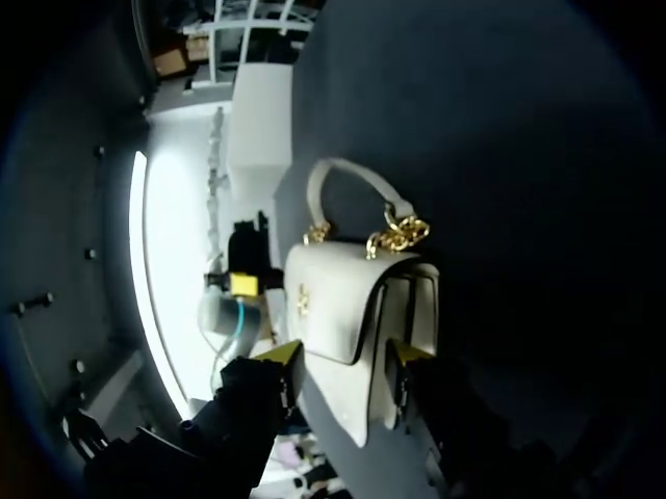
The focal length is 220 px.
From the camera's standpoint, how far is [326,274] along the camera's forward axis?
5.88 inches

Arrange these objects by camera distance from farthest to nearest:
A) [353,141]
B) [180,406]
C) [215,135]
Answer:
[180,406]
[215,135]
[353,141]

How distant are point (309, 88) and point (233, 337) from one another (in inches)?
22.67

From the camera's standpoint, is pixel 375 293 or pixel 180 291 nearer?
pixel 375 293

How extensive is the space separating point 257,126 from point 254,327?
48.2cm

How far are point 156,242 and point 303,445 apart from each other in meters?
3.783

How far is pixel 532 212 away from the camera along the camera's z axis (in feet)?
0.220

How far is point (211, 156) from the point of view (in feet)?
5.603

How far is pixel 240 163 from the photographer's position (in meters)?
0.400

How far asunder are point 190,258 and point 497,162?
308.1 centimetres

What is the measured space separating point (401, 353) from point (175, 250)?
3134 mm

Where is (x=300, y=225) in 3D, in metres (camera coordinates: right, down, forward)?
(-0.083, -0.065, 0.411)

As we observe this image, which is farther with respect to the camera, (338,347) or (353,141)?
(353,141)

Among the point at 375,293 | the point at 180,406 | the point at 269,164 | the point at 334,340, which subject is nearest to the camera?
the point at 375,293

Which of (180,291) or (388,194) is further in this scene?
(180,291)

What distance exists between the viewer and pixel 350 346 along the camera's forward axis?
0.362ft

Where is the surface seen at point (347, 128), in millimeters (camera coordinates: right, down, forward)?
(3, -138, 205)

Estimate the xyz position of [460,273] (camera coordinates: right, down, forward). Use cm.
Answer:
(6.4, 0.8, 10.9)

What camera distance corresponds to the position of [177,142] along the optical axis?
216.6 centimetres

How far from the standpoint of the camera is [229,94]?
2255mm

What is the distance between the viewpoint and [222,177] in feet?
5.855

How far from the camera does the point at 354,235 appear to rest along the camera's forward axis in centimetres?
21.6

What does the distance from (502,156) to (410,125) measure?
7.2 cm
